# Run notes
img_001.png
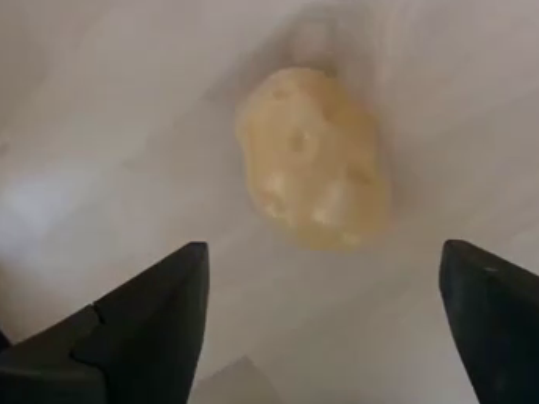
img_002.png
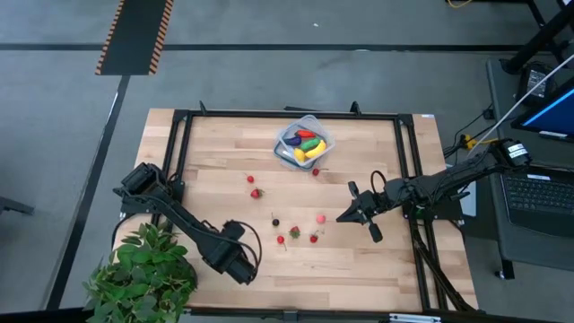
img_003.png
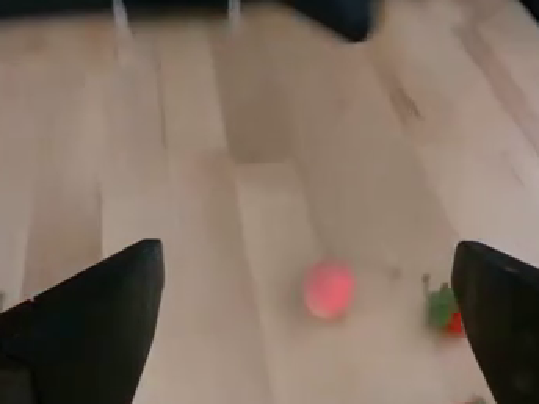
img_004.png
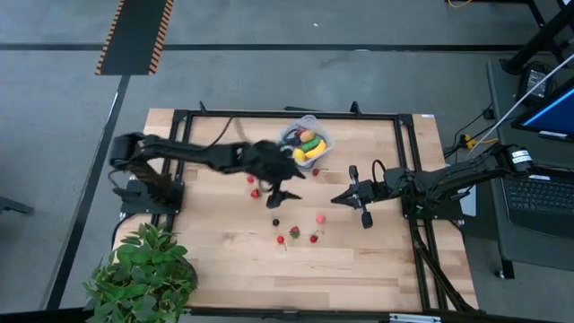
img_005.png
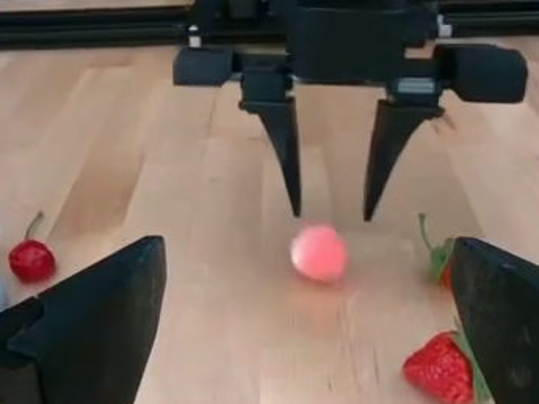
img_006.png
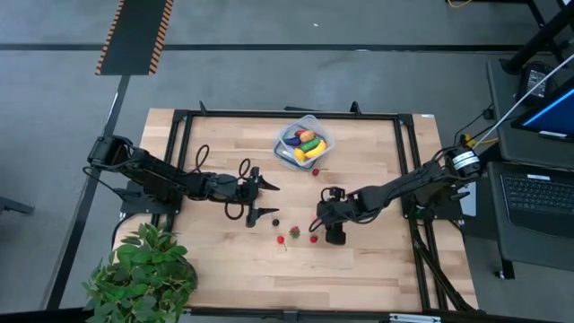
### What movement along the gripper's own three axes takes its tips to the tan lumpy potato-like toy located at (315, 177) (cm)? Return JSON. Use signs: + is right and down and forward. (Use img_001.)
{"right_cm": 0.4, "down_cm": -0.5, "forward_cm": 4.0}

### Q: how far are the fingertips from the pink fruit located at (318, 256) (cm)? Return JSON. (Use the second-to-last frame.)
{"value_cm": 18.3}

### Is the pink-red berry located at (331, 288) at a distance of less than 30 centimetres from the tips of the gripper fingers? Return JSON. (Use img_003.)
{"value": true}

